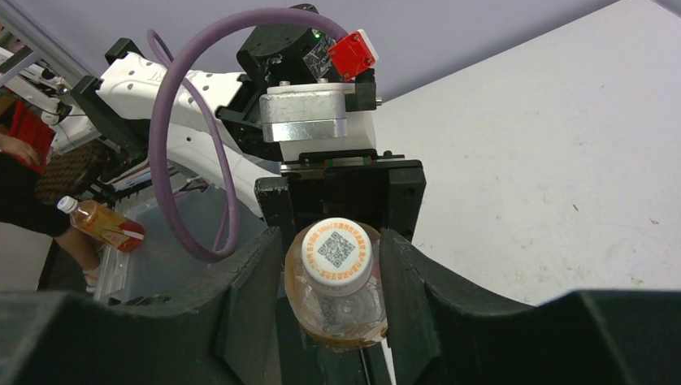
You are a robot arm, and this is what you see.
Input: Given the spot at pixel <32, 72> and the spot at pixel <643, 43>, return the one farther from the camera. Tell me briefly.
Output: Looks like the spot at pixel <32, 72>.
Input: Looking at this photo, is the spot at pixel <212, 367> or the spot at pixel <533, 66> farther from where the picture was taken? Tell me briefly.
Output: The spot at pixel <533, 66> sits farther back.
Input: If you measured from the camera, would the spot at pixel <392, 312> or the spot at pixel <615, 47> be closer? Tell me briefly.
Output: The spot at pixel <392, 312> is closer to the camera.
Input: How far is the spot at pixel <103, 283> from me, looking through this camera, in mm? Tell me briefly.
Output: Somewhere near 809 millimeters.
